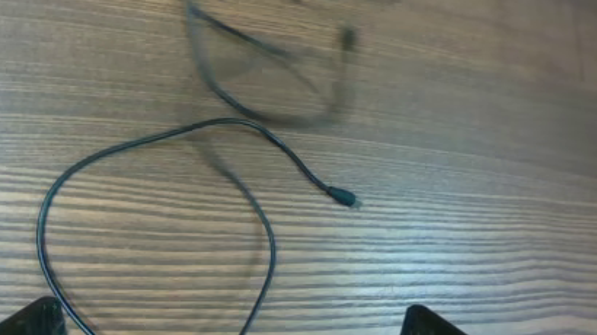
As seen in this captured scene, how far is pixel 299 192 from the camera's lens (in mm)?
350

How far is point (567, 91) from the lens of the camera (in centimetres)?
51.0

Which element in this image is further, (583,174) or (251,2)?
(583,174)

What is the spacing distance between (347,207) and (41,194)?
215 mm

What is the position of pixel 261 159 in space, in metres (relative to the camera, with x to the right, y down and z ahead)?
(-0.028, -0.006, 0.343)

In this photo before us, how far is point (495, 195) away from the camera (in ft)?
1.428

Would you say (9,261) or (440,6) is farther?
(440,6)

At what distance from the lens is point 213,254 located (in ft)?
1.025

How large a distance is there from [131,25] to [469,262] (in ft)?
1.060

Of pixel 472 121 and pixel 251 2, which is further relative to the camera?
pixel 472 121

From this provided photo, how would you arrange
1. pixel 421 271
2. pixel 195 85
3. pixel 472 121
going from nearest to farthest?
pixel 195 85, pixel 421 271, pixel 472 121

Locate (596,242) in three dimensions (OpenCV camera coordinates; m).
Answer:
(0.276, 0.070, 0.478)

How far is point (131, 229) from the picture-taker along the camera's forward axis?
292mm

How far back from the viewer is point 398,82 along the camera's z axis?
1.360 feet

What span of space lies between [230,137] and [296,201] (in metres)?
0.067

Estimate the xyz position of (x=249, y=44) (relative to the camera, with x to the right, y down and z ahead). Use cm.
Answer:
(-3.8, -9.4, 35.8)

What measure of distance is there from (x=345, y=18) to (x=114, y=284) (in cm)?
27.9

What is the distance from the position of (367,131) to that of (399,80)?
60 mm

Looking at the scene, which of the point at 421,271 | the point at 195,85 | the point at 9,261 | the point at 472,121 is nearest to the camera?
the point at 9,261

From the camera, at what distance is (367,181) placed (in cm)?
37.9

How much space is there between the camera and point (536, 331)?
1.385ft

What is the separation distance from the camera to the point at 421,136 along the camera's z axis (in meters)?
0.413

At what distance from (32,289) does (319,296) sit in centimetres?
18.8
